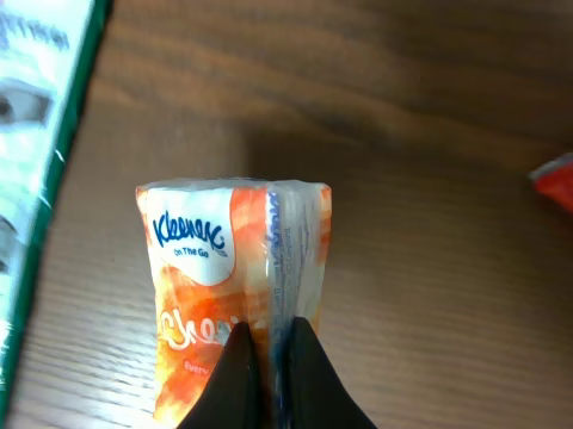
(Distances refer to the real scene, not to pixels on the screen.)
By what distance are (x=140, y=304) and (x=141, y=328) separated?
0.44 inches

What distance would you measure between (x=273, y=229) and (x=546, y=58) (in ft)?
0.585

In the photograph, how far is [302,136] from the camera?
182 millimetres

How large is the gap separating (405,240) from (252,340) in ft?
0.383

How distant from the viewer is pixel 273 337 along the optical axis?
86 millimetres

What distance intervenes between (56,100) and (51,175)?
0.034 meters

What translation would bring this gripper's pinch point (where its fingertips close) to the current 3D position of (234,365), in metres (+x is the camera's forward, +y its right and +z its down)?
(-0.024, -0.004, -0.007)

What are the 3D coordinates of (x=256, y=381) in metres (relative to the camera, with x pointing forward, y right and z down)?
(0.078, -0.006, 0.034)

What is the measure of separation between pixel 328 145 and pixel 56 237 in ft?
0.443

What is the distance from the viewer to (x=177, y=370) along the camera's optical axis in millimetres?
107

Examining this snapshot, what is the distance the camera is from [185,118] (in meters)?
0.180

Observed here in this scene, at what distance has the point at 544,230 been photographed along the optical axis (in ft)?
0.606

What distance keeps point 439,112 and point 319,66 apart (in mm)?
60

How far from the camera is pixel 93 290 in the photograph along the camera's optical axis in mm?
176

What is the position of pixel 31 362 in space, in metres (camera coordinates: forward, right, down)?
(0.174, -0.120, 0.070)

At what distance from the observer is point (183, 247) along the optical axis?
9.7 centimetres

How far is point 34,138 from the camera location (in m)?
0.166

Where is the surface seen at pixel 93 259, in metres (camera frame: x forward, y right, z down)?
(0.177, -0.090, 0.021)

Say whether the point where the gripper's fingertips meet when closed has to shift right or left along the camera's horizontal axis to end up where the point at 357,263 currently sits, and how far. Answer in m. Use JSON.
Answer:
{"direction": "right", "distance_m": 0.038}

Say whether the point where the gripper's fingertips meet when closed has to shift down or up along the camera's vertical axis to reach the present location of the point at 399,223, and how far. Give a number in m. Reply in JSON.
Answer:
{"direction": "up", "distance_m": 0.030}

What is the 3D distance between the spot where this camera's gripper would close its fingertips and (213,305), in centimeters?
1.7

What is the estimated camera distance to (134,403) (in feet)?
0.576
